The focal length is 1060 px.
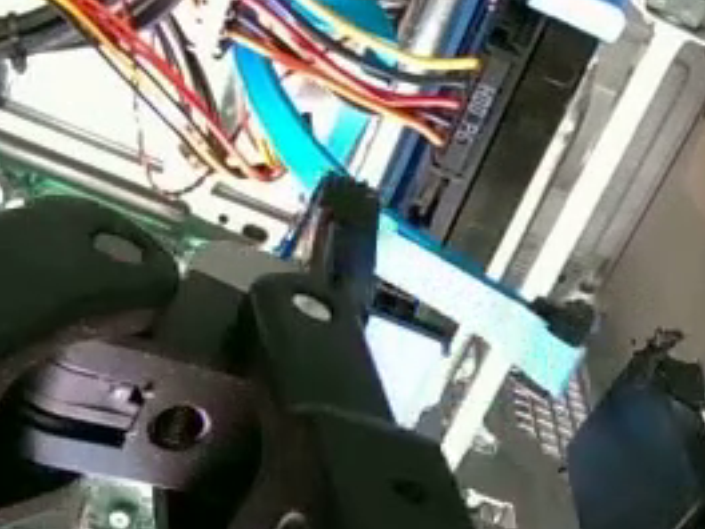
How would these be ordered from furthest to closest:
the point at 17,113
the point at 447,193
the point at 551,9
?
the point at 17,113, the point at 447,193, the point at 551,9

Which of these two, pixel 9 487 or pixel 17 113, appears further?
pixel 17 113

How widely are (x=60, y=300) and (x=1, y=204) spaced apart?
0.28 metres

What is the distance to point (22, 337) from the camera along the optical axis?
0.09 m

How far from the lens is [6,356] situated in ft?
0.28

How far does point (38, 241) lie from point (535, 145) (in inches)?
4.84

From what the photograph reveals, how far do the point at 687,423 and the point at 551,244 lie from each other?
8.1 centimetres

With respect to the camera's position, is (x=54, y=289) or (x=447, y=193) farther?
(x=447, y=193)

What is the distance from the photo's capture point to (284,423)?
0.310 feet

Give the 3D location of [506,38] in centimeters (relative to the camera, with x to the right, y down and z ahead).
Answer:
(2.8, -4.1, 19.7)

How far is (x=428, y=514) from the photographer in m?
0.08

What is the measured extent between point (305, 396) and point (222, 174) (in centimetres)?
26.4

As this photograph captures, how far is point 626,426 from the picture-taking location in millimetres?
141

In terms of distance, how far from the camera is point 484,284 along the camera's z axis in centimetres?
16.4

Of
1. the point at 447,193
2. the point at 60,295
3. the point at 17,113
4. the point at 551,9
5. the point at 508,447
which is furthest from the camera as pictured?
the point at 17,113

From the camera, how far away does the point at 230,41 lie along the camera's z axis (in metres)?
0.19

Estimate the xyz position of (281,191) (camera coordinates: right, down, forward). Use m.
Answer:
(-0.023, -0.024, 0.366)

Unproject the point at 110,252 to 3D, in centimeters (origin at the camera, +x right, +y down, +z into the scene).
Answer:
(-2.3, -0.1, 10.4)

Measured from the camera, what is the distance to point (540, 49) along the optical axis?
19.7cm

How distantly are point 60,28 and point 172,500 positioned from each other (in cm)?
22.1

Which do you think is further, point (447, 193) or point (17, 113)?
point (17, 113)

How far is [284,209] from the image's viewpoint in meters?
0.37

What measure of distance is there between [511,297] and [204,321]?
0.07 metres
